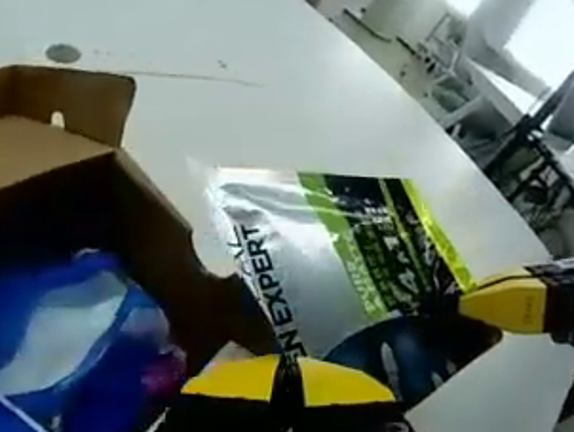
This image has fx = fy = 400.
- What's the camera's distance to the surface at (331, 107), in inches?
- 22.5 in.
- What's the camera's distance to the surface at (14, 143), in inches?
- 7.7 in.
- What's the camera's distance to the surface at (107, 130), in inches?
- 7.9 in.
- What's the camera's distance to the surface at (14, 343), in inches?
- 5.4 in.
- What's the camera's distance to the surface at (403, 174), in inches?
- 21.3 in.
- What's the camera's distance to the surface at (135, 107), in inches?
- 14.4 in.
